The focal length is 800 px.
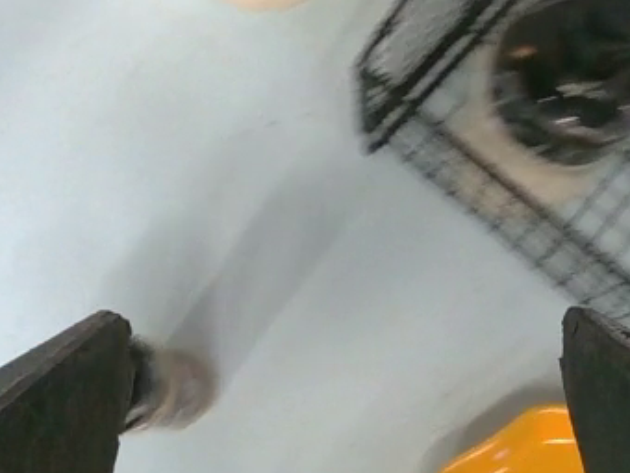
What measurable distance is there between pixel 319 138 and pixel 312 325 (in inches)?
3.92

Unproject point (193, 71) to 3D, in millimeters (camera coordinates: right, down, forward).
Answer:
(-66, -90, 439)

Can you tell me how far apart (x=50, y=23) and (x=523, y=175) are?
0.292 meters

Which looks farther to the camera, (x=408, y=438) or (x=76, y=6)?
(x=76, y=6)

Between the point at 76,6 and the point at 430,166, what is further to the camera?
the point at 76,6

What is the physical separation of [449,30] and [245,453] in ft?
0.783

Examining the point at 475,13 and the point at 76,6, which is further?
the point at 76,6

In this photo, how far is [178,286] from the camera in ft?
1.361

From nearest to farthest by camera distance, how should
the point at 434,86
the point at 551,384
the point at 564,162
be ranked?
1. the point at 564,162
2. the point at 551,384
3. the point at 434,86

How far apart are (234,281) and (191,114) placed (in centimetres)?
9.5

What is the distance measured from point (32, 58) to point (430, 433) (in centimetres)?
29.6

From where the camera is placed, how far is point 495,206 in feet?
1.325

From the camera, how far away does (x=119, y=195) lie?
42.8 centimetres

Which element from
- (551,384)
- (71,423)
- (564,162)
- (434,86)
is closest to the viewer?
(71,423)

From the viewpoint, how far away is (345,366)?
399 mm

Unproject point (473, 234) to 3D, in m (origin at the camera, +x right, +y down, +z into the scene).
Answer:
(0.082, -0.001, 0.408)

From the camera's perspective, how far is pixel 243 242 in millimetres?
417

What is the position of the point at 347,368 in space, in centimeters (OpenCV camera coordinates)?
(1.7, 6.6, 39.9)

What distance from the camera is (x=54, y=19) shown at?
453mm

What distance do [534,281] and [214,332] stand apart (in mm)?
165

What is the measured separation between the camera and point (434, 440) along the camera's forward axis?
1.273 ft

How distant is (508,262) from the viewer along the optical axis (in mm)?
403

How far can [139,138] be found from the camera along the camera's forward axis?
1.423ft
